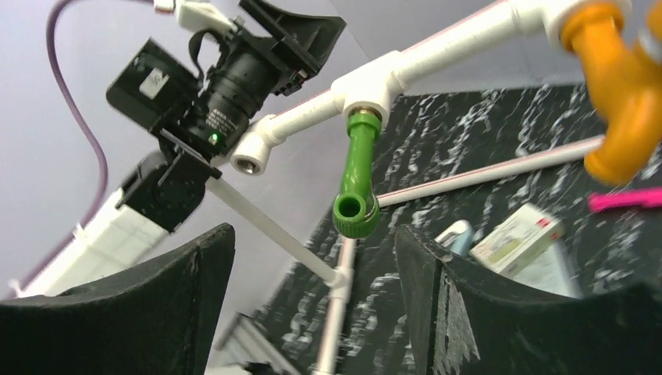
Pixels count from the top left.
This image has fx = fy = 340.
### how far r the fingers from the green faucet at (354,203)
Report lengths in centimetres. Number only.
7

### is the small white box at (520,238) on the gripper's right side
Yes

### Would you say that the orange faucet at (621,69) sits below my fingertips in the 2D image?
No

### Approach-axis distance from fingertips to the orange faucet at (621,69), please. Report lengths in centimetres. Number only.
5

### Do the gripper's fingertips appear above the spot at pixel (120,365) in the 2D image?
Yes

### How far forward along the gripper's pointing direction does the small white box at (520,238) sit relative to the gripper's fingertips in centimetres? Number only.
17

